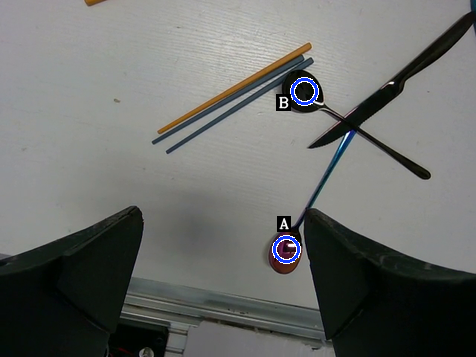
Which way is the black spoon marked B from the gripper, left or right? Right, no doubt.
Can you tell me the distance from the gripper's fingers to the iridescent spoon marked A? Close to 8.1 inches.
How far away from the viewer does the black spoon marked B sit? The camera is 12.0 inches from the black spoon marked B.
